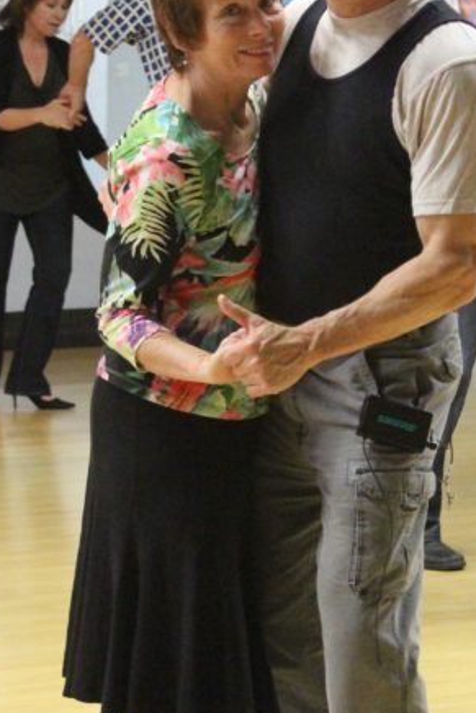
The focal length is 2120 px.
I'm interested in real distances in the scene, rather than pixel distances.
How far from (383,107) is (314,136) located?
115mm

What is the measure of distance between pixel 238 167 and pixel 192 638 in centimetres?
65

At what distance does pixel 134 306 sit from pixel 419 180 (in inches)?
16.6

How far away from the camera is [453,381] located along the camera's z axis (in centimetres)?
295

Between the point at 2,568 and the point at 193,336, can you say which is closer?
the point at 193,336

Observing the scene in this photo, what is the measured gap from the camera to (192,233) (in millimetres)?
2862

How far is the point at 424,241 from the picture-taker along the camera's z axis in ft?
9.01

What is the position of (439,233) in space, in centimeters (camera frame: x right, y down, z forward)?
(26, -16, 272)

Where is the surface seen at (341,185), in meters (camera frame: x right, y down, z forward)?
(0.14, -0.23, 2.83)

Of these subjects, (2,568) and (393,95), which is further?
(2,568)

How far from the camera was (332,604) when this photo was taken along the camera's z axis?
287 centimetres

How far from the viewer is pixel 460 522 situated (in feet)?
19.8

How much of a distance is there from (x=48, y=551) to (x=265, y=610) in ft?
8.65

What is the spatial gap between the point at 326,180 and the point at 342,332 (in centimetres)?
24

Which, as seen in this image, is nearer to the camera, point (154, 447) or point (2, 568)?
point (154, 447)

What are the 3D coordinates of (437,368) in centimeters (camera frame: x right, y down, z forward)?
(27, 2, 290)

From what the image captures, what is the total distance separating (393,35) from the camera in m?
2.81

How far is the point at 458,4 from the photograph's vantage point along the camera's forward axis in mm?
5354

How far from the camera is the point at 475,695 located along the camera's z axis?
14.1 ft

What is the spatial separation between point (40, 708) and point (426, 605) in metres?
1.19

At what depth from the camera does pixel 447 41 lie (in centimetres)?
274
